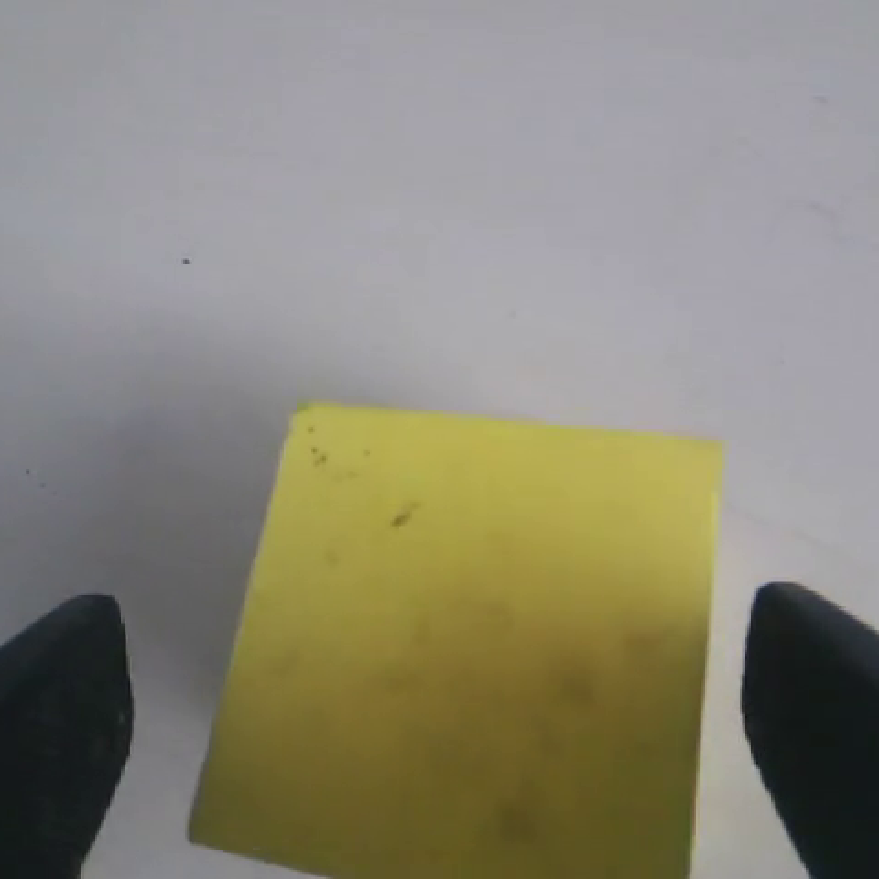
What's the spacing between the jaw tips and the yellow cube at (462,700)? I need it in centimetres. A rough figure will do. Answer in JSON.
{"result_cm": 1}

